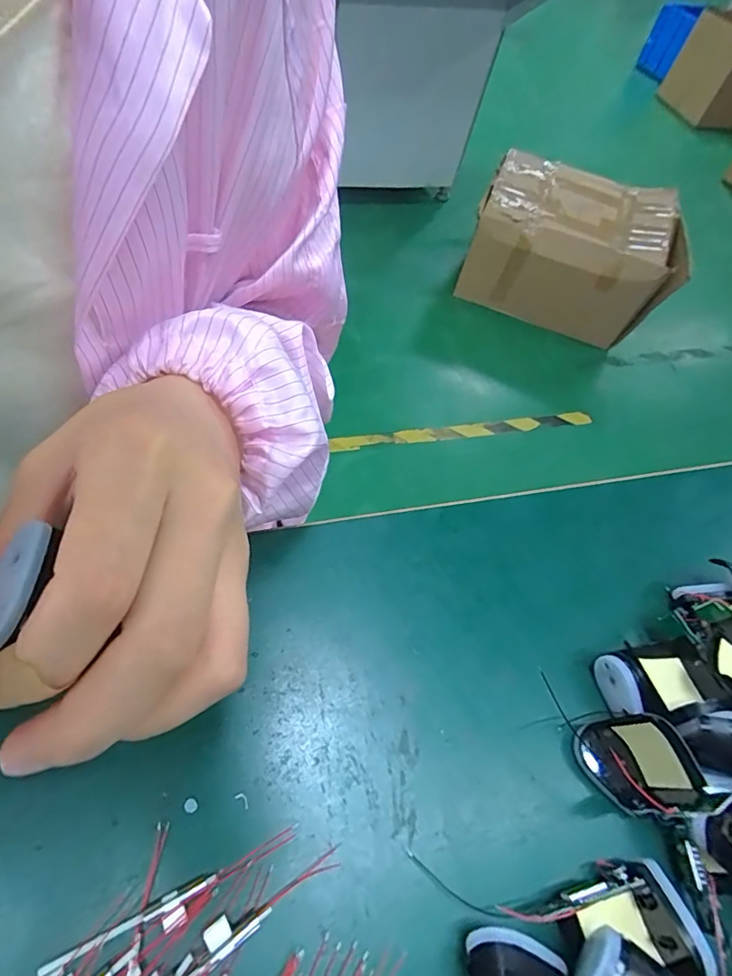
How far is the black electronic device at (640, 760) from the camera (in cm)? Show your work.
Edges: (578, 766), (697, 766)
Physical size ≈ 4.9 cm
Apparent size = 697 - 578 = 119 px
Focal length ≈ 500 px
Depth = focal length · physical size / apparent size = 500 · 4.9 / 119 = 20.6 cm
